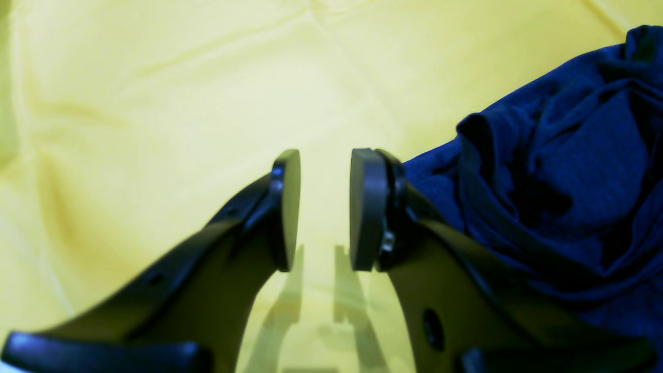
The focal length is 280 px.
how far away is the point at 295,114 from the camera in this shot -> The point at 295,114 sits about 23.0 cm away.
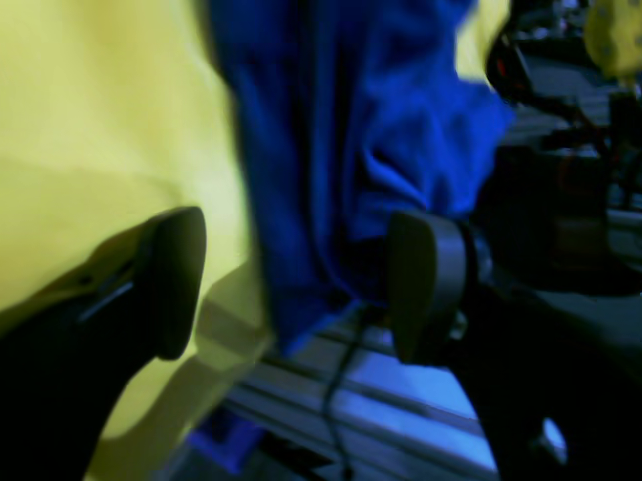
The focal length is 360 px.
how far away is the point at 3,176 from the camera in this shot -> The point at 3,176 sits about 7.4 cm away.
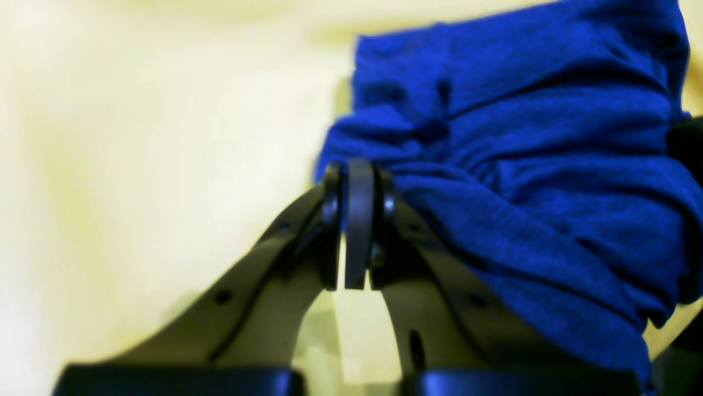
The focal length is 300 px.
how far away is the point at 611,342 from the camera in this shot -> The point at 611,342 sits about 14.2 cm away.
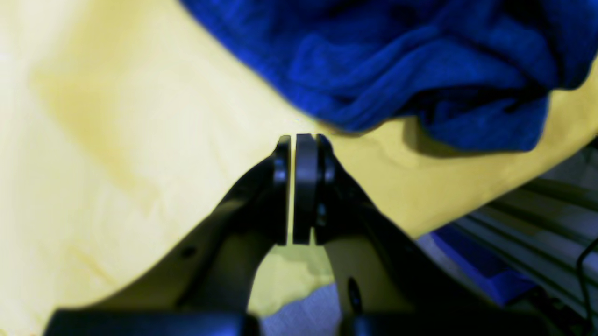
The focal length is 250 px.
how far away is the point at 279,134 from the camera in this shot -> The point at 279,134 sits about 13.3 cm away.
